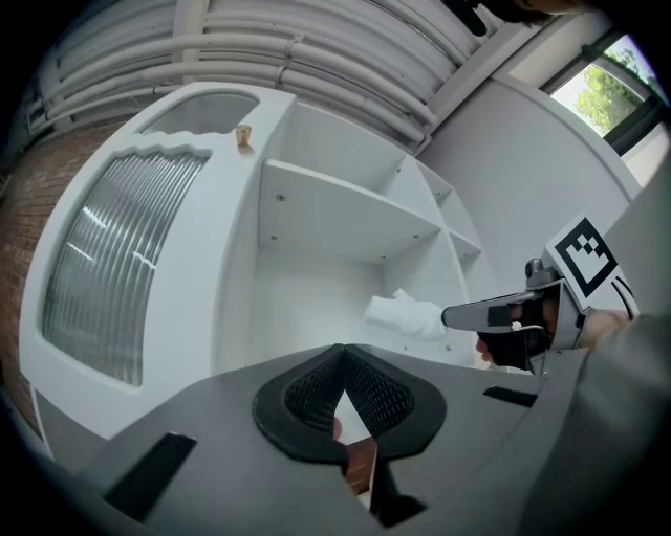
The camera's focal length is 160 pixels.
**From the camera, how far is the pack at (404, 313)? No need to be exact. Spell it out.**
seven inches

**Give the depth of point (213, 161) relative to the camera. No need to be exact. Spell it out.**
five inches

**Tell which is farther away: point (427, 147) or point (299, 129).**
point (427, 147)

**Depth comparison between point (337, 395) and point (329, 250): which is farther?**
point (329, 250)

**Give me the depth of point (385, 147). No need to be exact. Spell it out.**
seventeen inches

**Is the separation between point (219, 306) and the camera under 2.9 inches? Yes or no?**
no

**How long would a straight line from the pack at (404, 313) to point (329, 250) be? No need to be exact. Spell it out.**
eleven inches

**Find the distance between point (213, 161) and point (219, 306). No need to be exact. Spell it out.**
six inches

